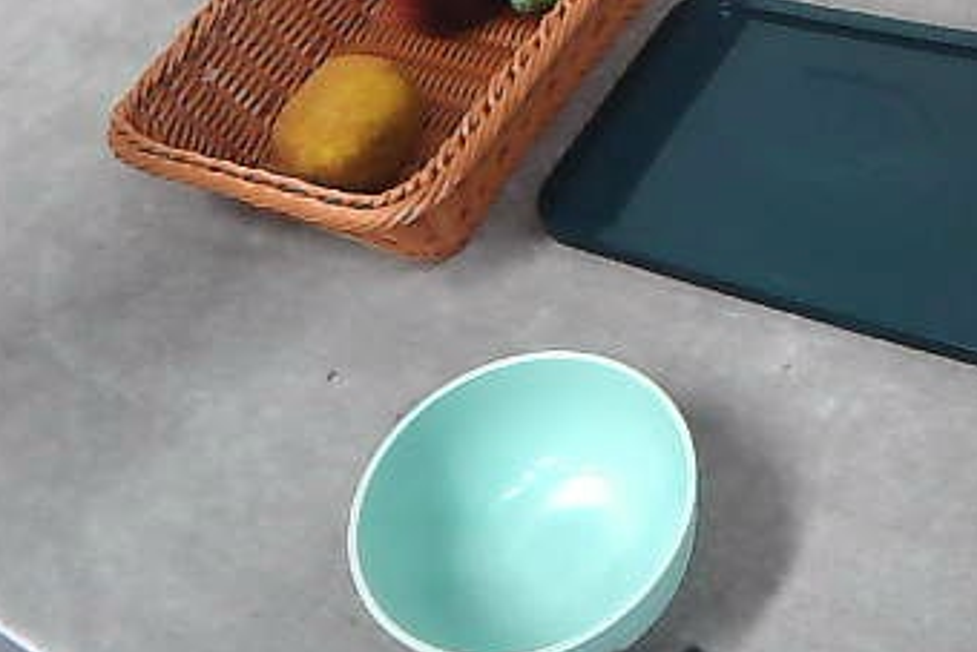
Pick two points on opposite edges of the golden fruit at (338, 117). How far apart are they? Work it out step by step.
Physical size ≈ 6.2 cm
Opposite edges: (284, 104), (421, 139)
Size in the image = √((421 - 284)² + (139 - 104)²) = 141 px
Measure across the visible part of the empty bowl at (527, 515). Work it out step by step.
Physical size ≈ 11.9 cm
Opposite edges: (359, 479), (695, 546)
Size in the image = √((695 - 359)² + (546 - 479)²) = 343 px
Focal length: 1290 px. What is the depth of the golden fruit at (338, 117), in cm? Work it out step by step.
Distance = focal length × physical size / size in the image = 1290 × 6.2 / 141 = 56.7 cm
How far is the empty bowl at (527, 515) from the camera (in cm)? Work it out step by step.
Distance = focal length × physical size / size in the image = 1290 × 11.9 / 343 = 44.8 cm
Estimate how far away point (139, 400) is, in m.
0.572
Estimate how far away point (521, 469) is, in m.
0.487
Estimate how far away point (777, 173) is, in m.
0.556
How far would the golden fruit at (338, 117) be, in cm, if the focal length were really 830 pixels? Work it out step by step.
Distance = focal length × physical size / size in the image = 830 × 6.2 / 141 = 36.5 cm
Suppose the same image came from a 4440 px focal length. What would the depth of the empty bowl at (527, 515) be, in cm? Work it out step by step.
Distance = focal length × physical size / size in the image = 4440 × 11.9 / 343 = 154.0 cm
